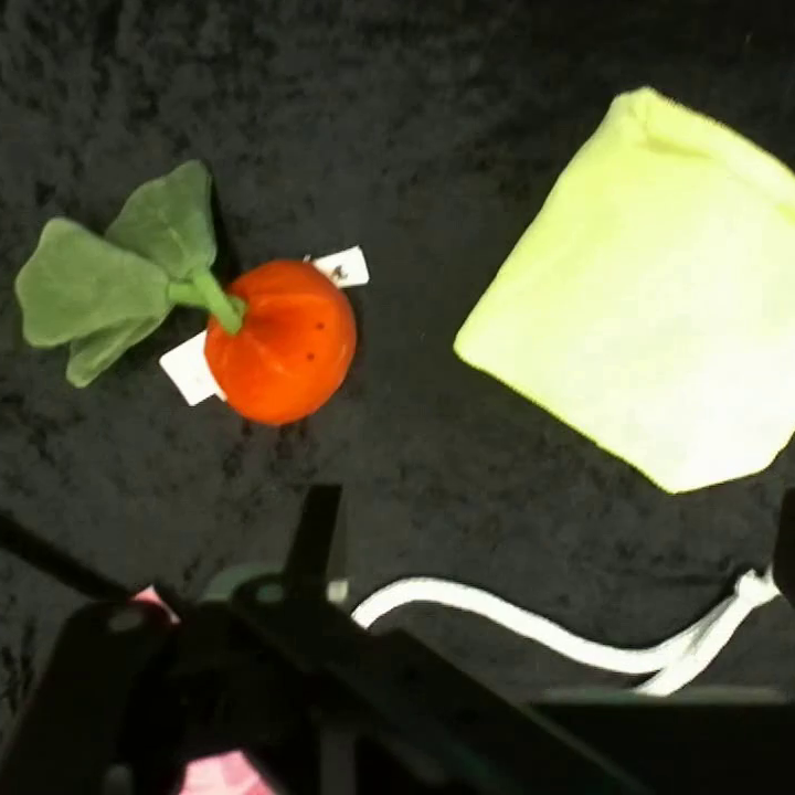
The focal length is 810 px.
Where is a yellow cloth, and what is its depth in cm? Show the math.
Position in the image: (676, 316)
Edges: (603, 448), (785, 167)
Apparent span = sqrt((785 - 603)^2 + (448 - 167)^2) = 335 px
Actual span: about 17.5 cm
Distance from the camera = focal length * actual span / apparent span = 810 * 17.5 / 335 = 42.3 cm
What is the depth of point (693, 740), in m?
0.089
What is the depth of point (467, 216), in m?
0.437
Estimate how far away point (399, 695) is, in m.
0.087
